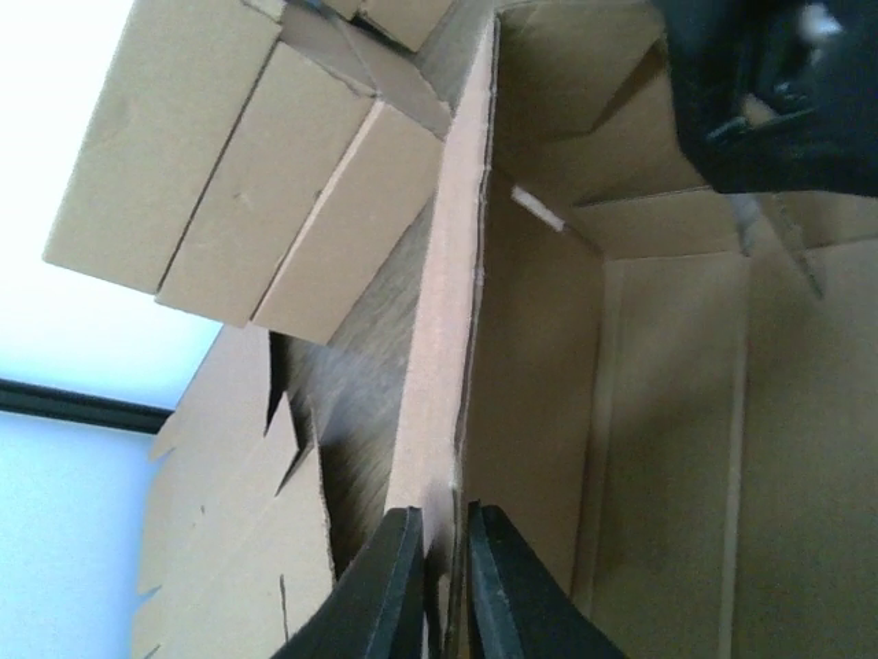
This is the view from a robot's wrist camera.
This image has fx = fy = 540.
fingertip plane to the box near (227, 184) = 246 millimeters.
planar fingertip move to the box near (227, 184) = Left 127 millimeters, then up 20 millimeters.
